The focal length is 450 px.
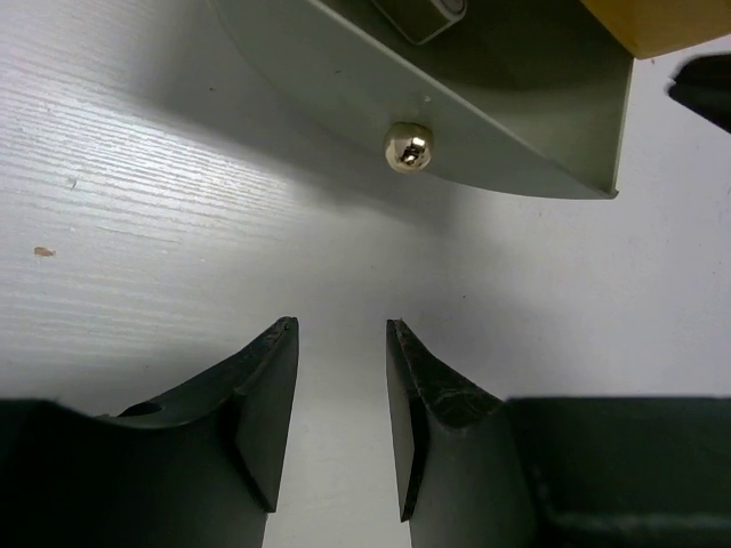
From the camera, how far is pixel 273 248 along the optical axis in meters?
0.23

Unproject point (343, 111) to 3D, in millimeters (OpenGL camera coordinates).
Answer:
(-6, 72, -192)

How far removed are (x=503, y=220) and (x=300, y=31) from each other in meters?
0.22

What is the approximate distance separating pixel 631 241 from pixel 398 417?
1.346 feet

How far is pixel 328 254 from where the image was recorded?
24.5 cm

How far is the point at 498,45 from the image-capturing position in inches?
10.06

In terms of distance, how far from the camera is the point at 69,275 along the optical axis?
18.0cm

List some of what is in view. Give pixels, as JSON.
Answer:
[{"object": "open grey-green drawer", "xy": [503, 126]}]

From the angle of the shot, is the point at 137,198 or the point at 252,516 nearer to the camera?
the point at 252,516

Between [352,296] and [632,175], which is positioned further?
[632,175]

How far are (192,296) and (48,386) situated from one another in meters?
0.07

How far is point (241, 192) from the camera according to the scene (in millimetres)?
218

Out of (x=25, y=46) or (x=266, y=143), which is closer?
(x=25, y=46)

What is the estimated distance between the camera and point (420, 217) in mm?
281

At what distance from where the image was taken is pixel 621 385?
0.43 meters

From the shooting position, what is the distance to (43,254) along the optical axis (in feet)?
0.58

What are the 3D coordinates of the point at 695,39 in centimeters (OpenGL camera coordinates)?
(15.2, 10.8, -20.0)

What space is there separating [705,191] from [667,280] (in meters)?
0.14
